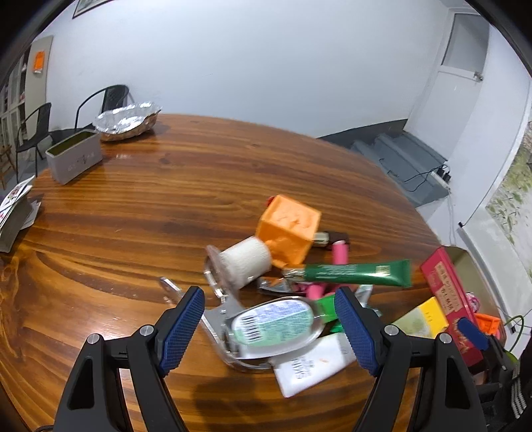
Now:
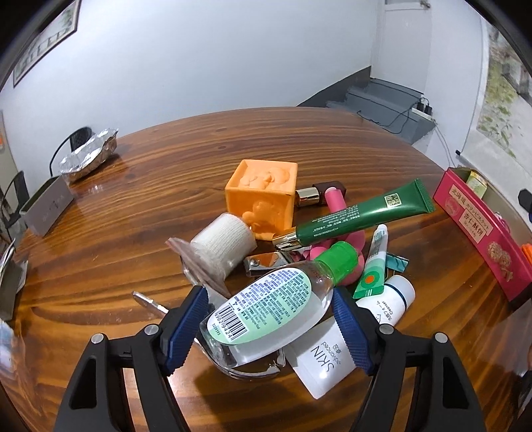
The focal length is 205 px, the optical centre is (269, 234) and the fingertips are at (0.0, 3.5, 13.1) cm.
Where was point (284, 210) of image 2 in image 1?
[300, 249]
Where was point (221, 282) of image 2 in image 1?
[237, 290]
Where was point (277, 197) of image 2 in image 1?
[299, 239]
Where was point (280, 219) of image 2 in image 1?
[294, 255]
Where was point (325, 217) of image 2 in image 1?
[328, 266]
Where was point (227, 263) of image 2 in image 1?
[246, 278]
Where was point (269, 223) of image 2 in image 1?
[284, 254]
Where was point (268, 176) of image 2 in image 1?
[296, 219]
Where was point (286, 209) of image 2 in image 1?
[302, 249]
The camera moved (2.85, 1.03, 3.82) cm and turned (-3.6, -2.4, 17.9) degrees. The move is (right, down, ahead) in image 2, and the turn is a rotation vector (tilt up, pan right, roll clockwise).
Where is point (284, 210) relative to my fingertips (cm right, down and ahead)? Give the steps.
Match in image 1: (300, 249)
Lens distortion: small
Corrected for the turn = (300, 249) rotated by (3.6, 2.4, -17.9) degrees = (310, 225)
Parallax in x = 310 - 284 = 26 px
Pixels from centre = 310 - 269 = 41 px
Depth = (focal length * move right - pixels from centre * move ahead) / parallax = (205 * 2.85 - 41 * 3.82) / 26 = (584.25 - 156.62) / 26 = 427.63 / 26 = 16.4 cm
Right of the camera = (x - centre x) * depth / focal length = (284 - 269) * 16.4 / 205 = 1.2 cm
Down from the camera = (y - centre y) * depth / focal length = (210 - 234) * 16.4 / 205 = -1.9 cm
Offset = (right, down, depth) - fingertips = (1.2, -1.9, 16.4) - (0.0, 3.5, 13.1) = (1.2, -5.4, 3.3) cm
Between the fingers? no
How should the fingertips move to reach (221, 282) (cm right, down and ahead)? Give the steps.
Match in image 1: (237, 290)
Lens distortion: small
Corrected for the turn = (237, 290) rotated by (3.6, 2.4, -17.9) degrees = (262, 282)
Parallax in x = 262 - 221 = 41 px
Pixels from centre = 262 - 269 = -7 px
Depth = (focal length * move right - pixels from centre * move ahead) / parallax = (205 * 2.85 - (-7) * 3.82) / 41 = (584.25 - (-26.74)) / 41 = 610.99 / 41 = 14.9 cm
Right of the camera ~ -3.6 cm
Down from the camera ~ 3.6 cm
Offset = (right, down, depth) - fingertips = (-3.6, 3.6, 14.9) - (0.0, 3.5, 13.1) = (-3.6, 0.1, 1.8) cm
Between the fingers? no
